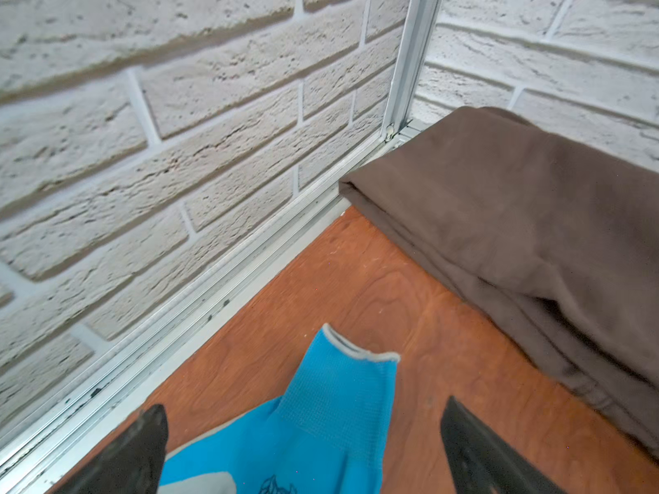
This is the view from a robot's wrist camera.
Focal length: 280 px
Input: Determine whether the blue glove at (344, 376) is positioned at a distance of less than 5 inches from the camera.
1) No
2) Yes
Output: 1)
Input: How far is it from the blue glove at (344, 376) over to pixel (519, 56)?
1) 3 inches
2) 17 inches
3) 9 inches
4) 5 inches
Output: 2)
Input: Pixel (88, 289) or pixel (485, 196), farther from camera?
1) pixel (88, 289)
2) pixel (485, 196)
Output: 2)
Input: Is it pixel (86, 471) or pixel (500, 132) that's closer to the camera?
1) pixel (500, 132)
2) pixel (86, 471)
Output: 2)
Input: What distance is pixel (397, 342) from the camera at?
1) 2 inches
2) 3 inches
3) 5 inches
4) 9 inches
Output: 4)
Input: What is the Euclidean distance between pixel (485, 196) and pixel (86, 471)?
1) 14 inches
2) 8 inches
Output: 1)
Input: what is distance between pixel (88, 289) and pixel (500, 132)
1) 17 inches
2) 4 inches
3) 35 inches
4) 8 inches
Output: 1)
